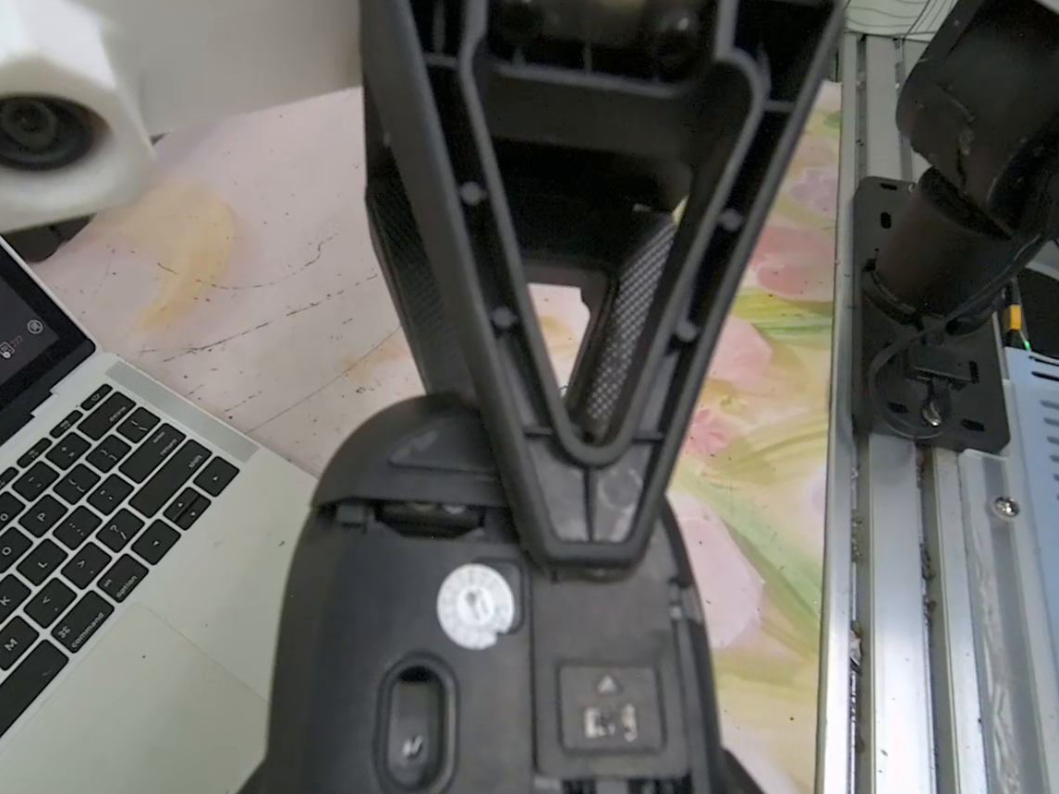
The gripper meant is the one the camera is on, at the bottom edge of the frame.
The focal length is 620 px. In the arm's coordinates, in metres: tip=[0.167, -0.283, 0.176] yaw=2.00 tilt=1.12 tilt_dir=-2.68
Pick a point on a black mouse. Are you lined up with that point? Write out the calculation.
Black mouse: at (480, 714)
Spot straight below the gripper: (493, 787)
Error right in the picture ≈ 0.000 m
Error up in the picture ≈ 0.003 m
Picture right, in the arm's axes = (cos(yaw), sin(yaw)) = (cos(2.00), sin(2.00)) = (-0.416, 0.909)
Picture up, in the arm's axes = (-sin(yaw), cos(yaw)) = (-0.909, -0.416)
Move = error right × picture right + error up × picture up = 0.000 × (-0.416, 0.909) + 0.003 × (-0.909, -0.416) = (-0.003, -0.001) m
Target = tip + move = (0.167, -0.283) + (-0.003, -0.001) = (0.164, -0.284) m
Distance to move = √((-0.003)² + (-0.001)²) = 0.003 m
Lined up (within 0.02 m)? 0.003 < 0.02, so yes
